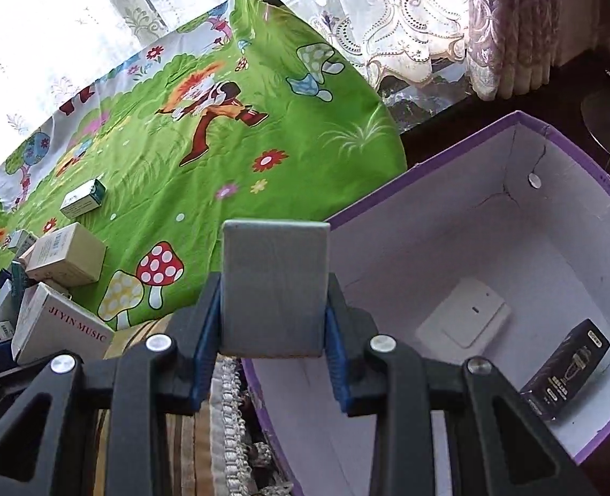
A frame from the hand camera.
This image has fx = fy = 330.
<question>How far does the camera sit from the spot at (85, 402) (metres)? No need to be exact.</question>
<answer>Approx. 0.06m</answer>
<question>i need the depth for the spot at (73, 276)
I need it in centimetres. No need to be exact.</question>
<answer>Approx. 30cm</answer>
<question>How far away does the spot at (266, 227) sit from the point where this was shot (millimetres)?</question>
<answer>Approx. 99mm</answer>
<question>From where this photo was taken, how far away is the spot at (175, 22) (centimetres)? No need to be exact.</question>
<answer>Approx. 58cm</answer>
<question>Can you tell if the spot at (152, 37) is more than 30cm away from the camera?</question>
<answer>Yep</answer>
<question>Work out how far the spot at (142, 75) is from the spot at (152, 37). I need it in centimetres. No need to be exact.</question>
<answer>Approx. 11cm</answer>
